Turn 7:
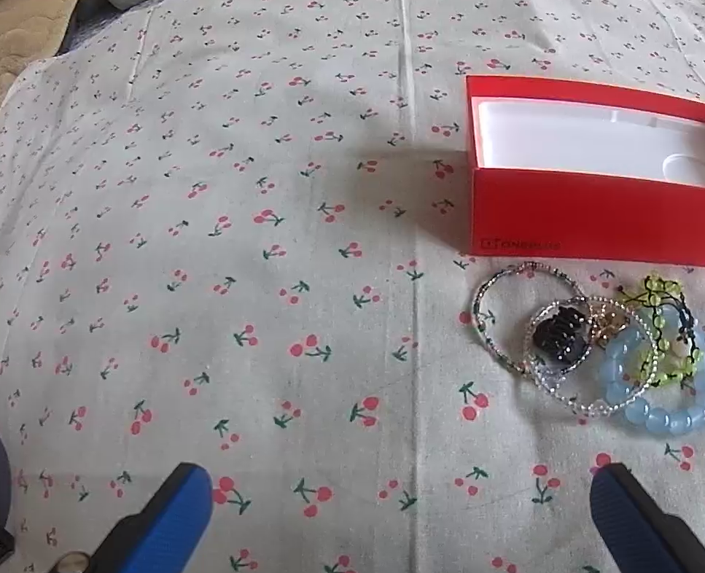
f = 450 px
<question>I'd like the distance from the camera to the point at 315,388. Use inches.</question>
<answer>Somewhere near 7.6 in.</answer>
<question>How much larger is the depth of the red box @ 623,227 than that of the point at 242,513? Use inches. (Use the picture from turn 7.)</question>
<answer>Depth difference is 1.2 in.</answer>
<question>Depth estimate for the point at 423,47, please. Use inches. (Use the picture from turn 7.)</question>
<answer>Maybe 13.6 in.</answer>
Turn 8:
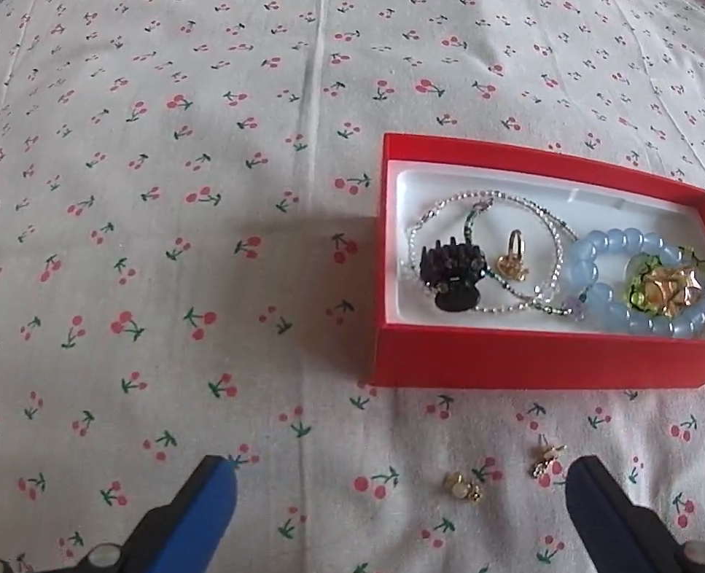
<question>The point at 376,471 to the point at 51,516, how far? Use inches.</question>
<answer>5.7 in or so.</answer>
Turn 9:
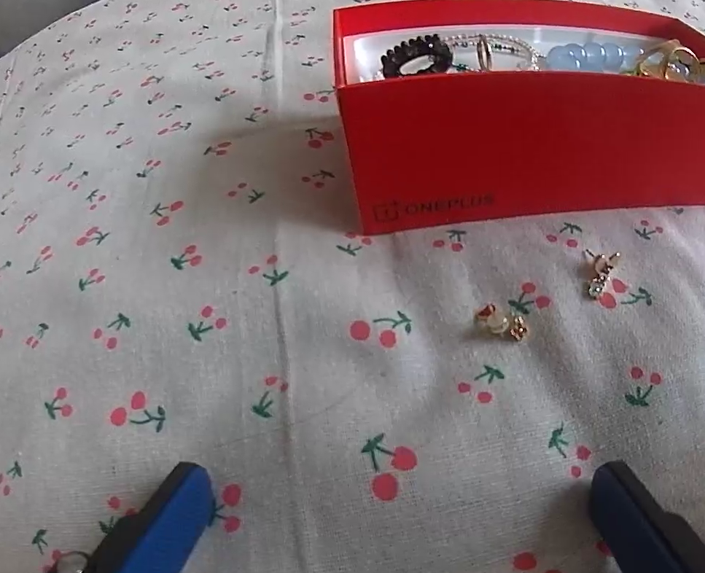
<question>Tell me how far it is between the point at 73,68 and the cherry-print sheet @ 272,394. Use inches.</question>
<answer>Roughly 15.4 in.</answer>
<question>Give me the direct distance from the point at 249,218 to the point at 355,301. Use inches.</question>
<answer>About 2.1 in apart.</answer>
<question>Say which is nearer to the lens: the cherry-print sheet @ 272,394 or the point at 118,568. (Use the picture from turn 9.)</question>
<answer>It's the point at 118,568.</answer>
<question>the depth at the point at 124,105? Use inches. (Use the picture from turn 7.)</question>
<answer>Around 15.7 in.</answer>
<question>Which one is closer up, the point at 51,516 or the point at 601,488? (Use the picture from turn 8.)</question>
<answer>It's the point at 601,488.</answer>
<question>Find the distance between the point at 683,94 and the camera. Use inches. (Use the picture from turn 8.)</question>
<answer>Roughly 12.6 in.</answer>
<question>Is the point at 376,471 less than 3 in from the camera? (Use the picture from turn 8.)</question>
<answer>no</answer>
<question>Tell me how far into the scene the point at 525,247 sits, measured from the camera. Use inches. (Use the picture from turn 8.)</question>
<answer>Estimated at 7.1 in.</answer>
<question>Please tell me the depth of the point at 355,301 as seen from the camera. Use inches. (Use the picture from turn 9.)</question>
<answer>It's 5.3 in away.</answer>
